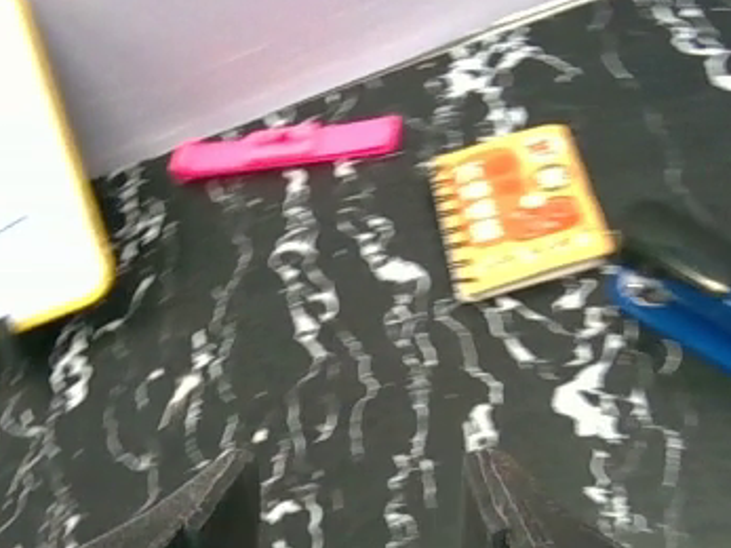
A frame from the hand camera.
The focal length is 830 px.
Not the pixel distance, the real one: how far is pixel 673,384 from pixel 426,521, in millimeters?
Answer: 133 mm.
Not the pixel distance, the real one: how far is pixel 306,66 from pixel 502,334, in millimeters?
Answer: 272 mm.
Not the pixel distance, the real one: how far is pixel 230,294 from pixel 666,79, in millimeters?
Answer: 291 mm.
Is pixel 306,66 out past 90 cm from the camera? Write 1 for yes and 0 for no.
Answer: 0
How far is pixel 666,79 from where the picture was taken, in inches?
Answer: 19.6 in.
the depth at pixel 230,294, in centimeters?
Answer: 51.6 cm.
